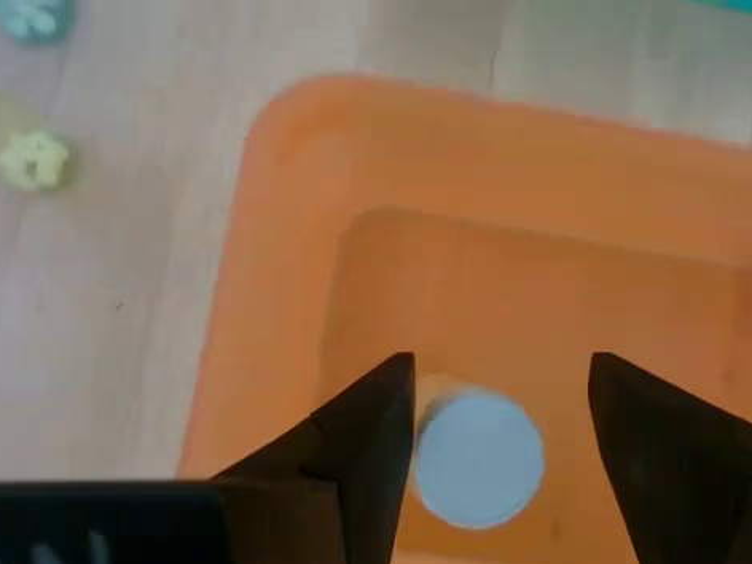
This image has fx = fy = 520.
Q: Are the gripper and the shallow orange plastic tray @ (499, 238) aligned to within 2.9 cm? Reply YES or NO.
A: YES
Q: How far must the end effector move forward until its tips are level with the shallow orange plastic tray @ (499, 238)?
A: 75 mm
